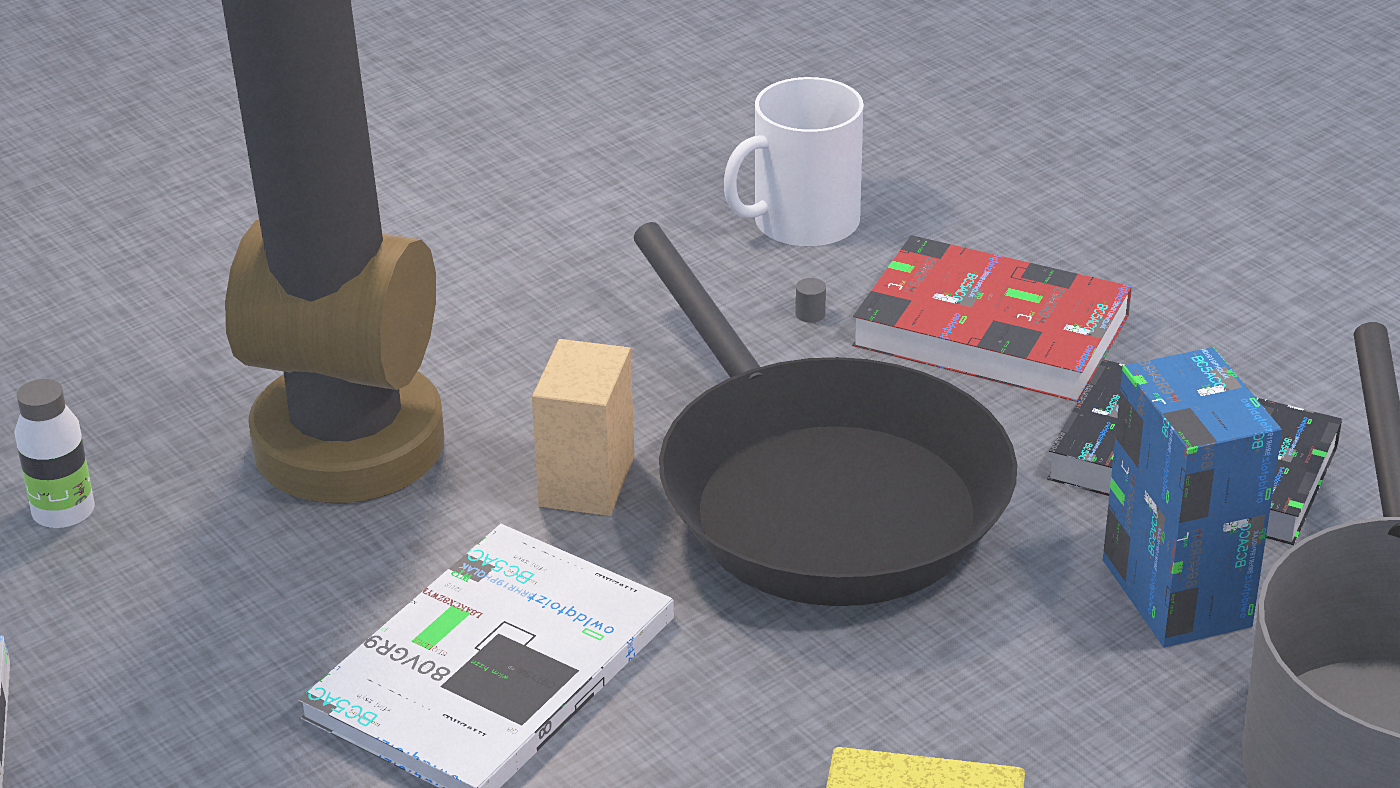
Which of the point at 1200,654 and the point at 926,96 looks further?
the point at 926,96

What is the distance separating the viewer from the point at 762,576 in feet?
5.500

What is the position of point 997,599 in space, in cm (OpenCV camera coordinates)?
(19.4, 13.4, 169.6)

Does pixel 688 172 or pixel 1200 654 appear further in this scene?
pixel 688 172

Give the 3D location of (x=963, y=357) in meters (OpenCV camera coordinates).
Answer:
(0.192, -0.027, 1.891)

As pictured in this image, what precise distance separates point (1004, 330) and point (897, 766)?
464mm

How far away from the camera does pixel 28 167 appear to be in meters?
2.148

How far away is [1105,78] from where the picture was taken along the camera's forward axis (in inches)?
88.39

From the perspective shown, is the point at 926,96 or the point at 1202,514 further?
the point at 926,96

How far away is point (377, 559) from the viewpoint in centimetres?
173.6

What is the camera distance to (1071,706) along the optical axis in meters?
1.613

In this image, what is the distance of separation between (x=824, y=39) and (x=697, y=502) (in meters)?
0.673

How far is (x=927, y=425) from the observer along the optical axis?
1819 mm

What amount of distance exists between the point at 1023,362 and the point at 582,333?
12.99 inches

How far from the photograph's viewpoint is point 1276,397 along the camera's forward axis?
1870mm

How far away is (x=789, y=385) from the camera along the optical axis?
1.835 m
